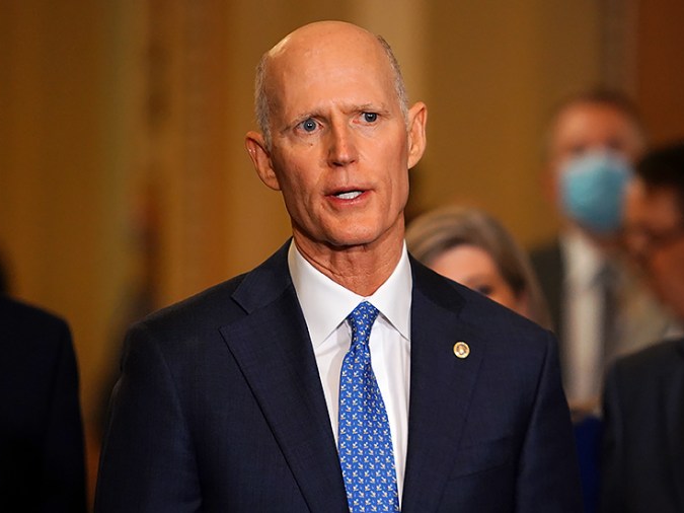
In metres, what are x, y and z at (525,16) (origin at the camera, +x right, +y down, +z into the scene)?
(0.94, -1.23, 14.86)

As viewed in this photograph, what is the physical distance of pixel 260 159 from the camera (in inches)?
195

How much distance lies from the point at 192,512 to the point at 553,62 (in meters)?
10.7

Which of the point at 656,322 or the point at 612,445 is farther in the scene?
the point at 656,322

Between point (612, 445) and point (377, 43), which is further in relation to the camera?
point (612, 445)

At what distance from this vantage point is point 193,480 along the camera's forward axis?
4.61 m

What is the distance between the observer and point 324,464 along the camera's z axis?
4.60 metres

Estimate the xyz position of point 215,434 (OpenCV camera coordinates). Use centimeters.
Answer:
(-20, 28, 461)

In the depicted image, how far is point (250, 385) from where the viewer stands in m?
4.70

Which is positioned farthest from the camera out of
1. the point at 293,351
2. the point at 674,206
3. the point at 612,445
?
the point at 674,206

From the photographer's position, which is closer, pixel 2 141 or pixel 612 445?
pixel 612 445

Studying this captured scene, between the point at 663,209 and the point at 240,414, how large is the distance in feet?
14.8

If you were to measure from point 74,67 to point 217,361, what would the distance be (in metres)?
11.8

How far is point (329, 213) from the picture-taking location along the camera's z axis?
4691 mm

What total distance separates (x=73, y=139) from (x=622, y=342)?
6582 millimetres

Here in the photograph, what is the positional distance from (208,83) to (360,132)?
34.1 feet

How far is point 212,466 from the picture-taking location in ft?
15.1

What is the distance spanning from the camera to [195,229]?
1524cm

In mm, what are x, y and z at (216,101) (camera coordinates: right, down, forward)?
(-653, -803, 15031)

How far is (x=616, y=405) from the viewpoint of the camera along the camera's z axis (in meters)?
6.39

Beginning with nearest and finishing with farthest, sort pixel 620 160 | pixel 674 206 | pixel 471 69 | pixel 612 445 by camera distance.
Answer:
1. pixel 612 445
2. pixel 674 206
3. pixel 620 160
4. pixel 471 69

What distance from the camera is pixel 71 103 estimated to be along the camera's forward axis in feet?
53.6

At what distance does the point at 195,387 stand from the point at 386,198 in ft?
1.45
